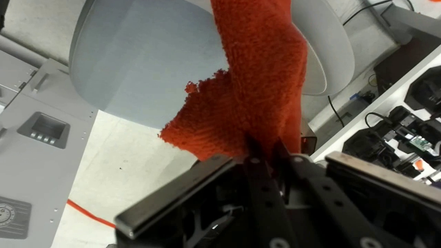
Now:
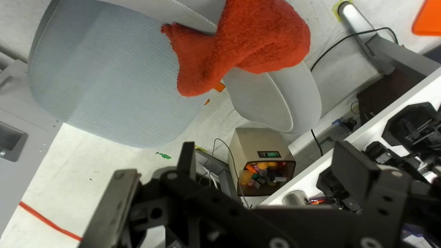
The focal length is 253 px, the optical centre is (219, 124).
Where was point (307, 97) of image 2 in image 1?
[342, 56]
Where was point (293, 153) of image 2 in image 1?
[313, 130]
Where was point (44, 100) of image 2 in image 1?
[84, 91]
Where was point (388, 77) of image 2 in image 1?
[405, 47]
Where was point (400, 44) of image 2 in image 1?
[417, 11]
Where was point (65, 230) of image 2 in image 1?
[99, 218]
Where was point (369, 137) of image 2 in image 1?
[392, 103]
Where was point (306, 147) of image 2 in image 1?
[325, 123]
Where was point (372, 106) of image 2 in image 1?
[391, 77]
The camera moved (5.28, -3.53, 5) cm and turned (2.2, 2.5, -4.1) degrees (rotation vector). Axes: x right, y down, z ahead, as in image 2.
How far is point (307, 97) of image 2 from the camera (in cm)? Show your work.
In image 1: (342, 56)
Lens distortion: small
Corrected for the turn = (342, 56) rotated by (-2.2, -2.5, 4.1) degrees = (332, 76)
Disparity in x = 332 − 307 = 25 px
Pixels from centre = 332 − 219 = 113 px
Depth = (focal length × move right − pixels from centre × move ahead) / disparity = (253 × 5.28 − 113 × 5) / 25 = (1335.84 − 565) / 25 = 770.84 / 25 = 30.8 cm
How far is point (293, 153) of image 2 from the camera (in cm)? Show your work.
In image 1: (313, 130)
Lens distortion: small
Corrected for the turn = (313, 130) rotated by (-2.2, -2.5, 4.1) degrees = (300, 146)
Disparity in x = 300 − 293 = 7 px, too small to triangulate
Depth by eye ≈ 160.9 cm
